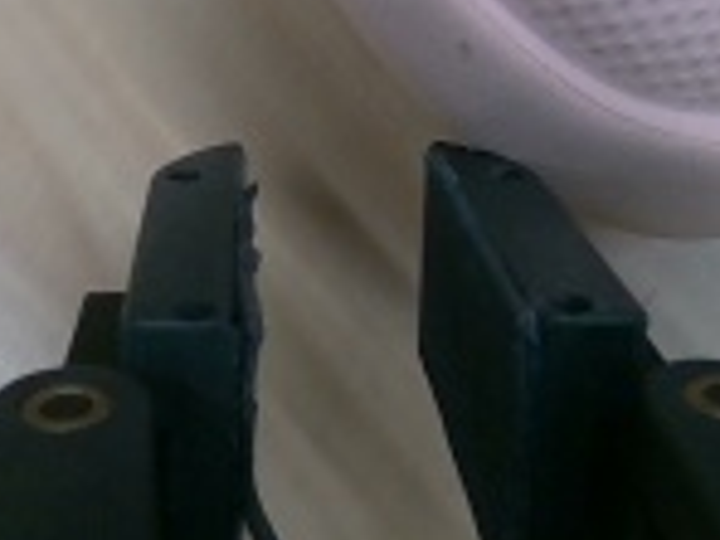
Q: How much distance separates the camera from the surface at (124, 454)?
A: 0.065 metres.
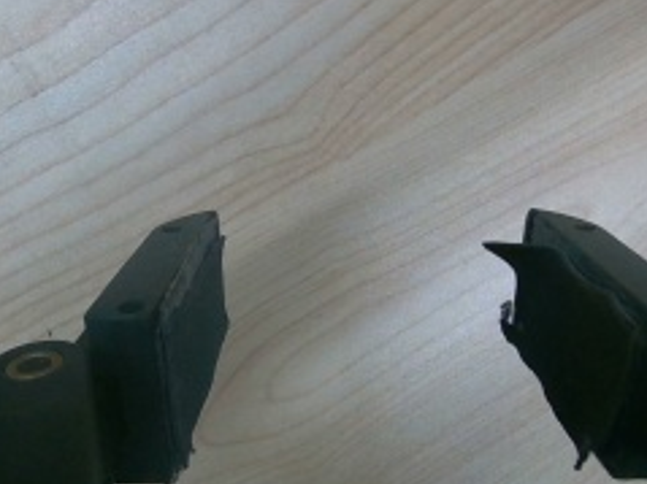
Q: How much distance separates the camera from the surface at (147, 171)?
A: 0.159 metres.
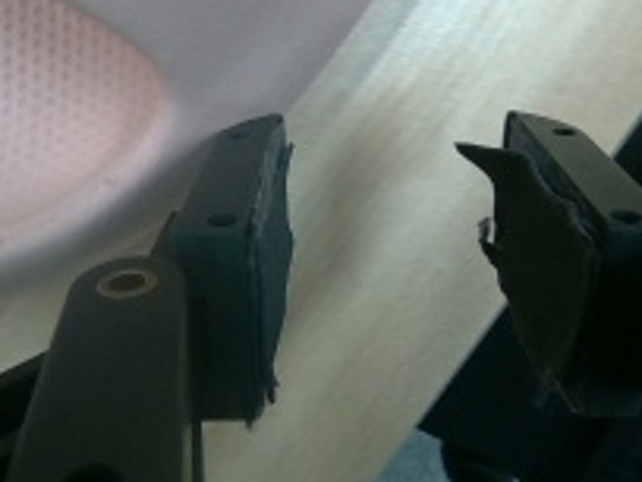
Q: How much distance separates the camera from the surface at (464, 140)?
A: 0.134 metres.
